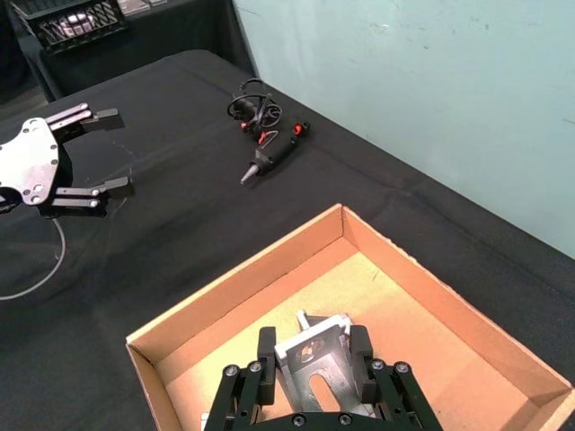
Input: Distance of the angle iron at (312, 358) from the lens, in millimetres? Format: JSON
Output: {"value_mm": 160}
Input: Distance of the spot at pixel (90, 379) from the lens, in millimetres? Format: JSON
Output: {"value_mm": 272}
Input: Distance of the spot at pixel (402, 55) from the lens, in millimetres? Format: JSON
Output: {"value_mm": 644}
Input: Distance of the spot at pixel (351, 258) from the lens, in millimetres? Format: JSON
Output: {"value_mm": 315}
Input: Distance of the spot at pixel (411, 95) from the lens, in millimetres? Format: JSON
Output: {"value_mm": 673}
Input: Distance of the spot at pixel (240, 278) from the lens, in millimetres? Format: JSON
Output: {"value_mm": 281}
